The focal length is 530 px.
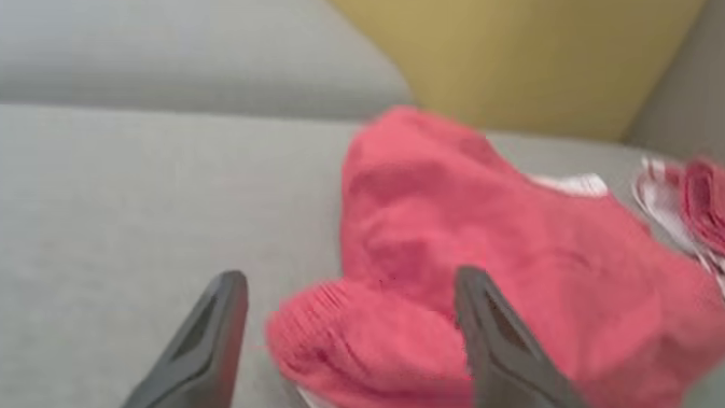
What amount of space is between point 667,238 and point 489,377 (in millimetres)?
395

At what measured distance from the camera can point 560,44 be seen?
0.649 meters

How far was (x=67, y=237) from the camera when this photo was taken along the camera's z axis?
0.238 metres

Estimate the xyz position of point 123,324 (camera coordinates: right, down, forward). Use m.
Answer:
(-0.096, 0.048, 0.206)

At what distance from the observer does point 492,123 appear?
0.695 meters

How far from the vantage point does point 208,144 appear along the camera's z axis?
0.351 meters

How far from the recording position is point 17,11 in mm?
519

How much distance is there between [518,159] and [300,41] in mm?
325

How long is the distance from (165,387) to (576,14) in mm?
668

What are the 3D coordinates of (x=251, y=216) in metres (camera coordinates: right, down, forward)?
(-0.061, 0.007, 0.287)

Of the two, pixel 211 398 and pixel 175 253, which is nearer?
pixel 211 398

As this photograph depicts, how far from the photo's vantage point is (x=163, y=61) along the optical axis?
0.540 meters

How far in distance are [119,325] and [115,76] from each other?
1.249 feet

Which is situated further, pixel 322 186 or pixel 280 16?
pixel 280 16

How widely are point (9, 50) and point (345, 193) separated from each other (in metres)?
0.400

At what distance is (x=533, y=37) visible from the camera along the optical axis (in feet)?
2.095

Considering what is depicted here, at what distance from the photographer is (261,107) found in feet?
1.915

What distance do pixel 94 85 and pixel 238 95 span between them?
14.1cm

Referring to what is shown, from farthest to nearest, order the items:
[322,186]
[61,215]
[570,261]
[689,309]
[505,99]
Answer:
[505,99] > [322,186] > [61,215] > [689,309] > [570,261]

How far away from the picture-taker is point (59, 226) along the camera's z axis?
0.244 metres

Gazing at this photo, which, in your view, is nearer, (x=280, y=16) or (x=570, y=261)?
(x=570, y=261)

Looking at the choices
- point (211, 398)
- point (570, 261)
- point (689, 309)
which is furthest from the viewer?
point (689, 309)

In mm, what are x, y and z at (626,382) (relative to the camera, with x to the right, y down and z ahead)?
(100, 68, 195)
